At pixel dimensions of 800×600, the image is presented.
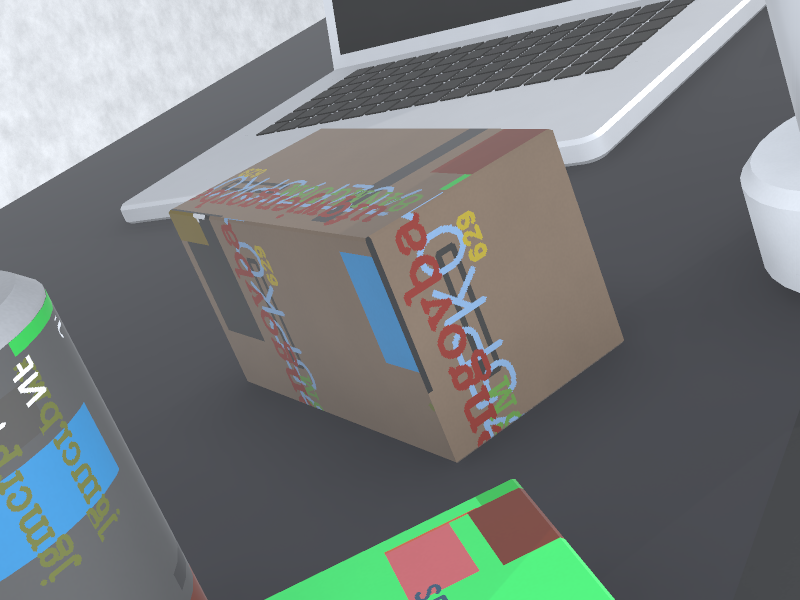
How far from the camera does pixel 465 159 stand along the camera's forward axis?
0.352m

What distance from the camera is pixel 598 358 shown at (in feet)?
1.208

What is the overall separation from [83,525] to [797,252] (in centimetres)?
20.9

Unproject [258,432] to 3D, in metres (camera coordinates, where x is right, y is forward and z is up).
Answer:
(-0.047, 0.412, -0.044)

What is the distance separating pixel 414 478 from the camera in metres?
0.346

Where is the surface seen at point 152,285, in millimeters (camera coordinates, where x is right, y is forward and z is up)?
(-123, 616, 7)

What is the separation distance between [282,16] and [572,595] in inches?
163.02

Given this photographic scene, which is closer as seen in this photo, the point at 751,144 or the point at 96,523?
the point at 96,523

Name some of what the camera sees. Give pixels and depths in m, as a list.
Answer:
- laptop (479, 76): 0.705 m

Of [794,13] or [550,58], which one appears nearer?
[794,13]

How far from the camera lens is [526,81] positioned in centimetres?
65.9

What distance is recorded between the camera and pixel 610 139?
1.764 feet

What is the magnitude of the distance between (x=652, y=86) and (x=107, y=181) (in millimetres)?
468

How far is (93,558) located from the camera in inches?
9.36

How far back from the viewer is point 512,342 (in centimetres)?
35.0

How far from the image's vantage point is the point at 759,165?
36.4cm

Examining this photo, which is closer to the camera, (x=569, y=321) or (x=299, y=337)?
(x=569, y=321)

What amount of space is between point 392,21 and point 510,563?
663 mm
